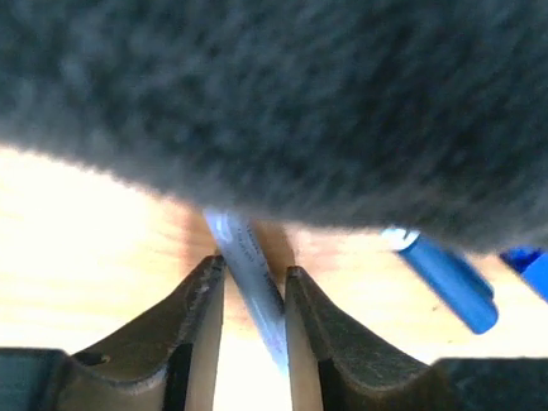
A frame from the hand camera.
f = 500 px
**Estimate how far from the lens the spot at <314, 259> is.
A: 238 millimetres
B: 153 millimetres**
B

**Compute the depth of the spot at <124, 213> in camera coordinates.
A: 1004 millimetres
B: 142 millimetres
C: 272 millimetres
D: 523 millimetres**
B

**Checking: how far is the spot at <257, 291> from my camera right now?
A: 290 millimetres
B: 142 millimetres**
B

